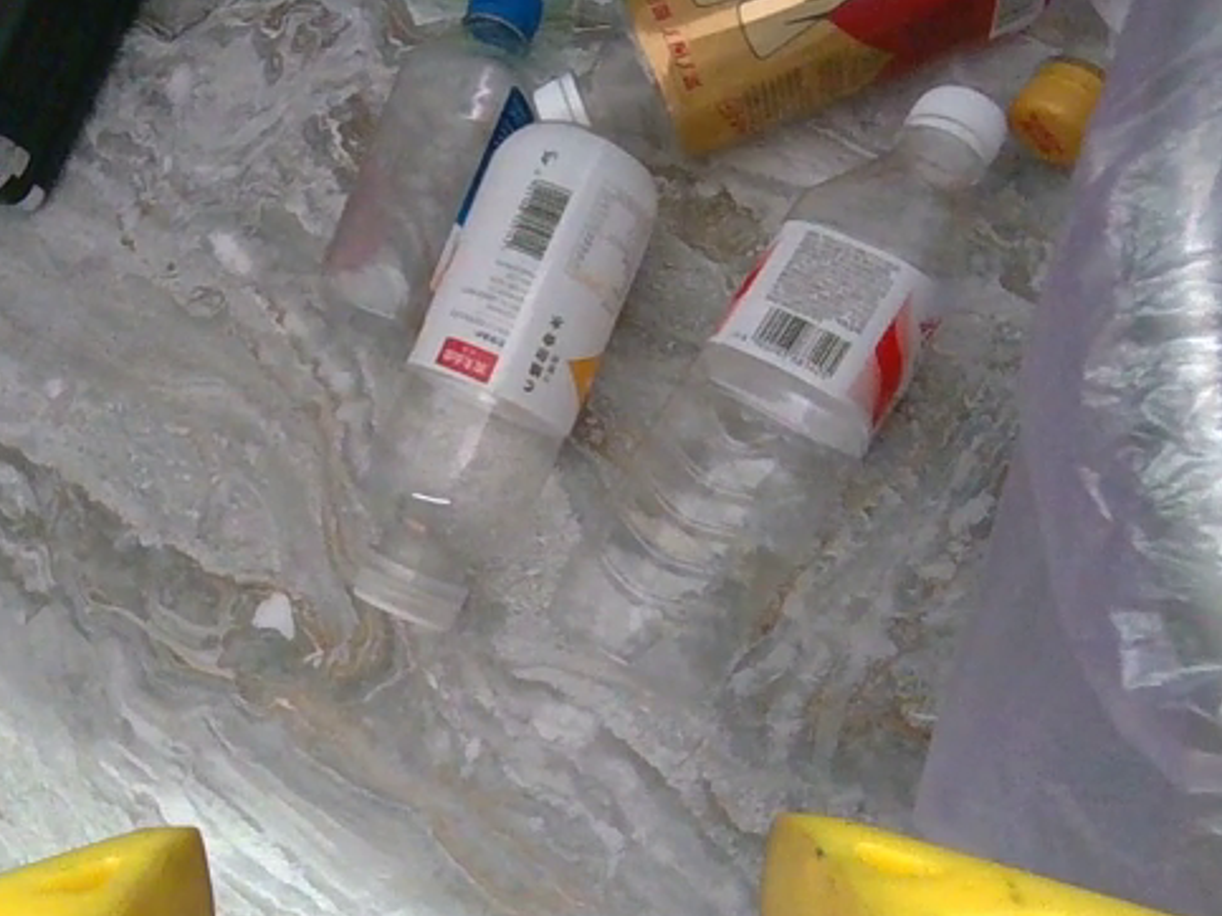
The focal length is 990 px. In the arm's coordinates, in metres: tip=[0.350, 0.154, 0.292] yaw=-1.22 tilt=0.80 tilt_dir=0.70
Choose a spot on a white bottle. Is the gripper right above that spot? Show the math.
White bottle: pixel (509, 347)
Spot straight below the gripper: (746, 812)
Error right in the image ~ -0.058 m
Error up in the image ~ 0.155 m
Image right, in the arm's axes = (cos(yaw), sin(yaw)) = (cos(-1.22), sin(-1.22)) = (0.344, -0.939)
Image up, in the arm's axes = (-sin(yaw), cos(yaw)) = (0.939, 0.344)
Move = error right * image right + error up * image up = -0.058 * (0.344, -0.939) + 0.155 * (0.939, 0.344) = (0.126, 0.108) m
Goal = tip + move = (0.350, 0.154) + (0.126, 0.108) = (0.476, 0.262) m
Length of the move = sqrt(0.126**2 + 0.108**2) = 0.166 m
Lined up (within 0.02 m)? 0.166 >= 0.02, so no
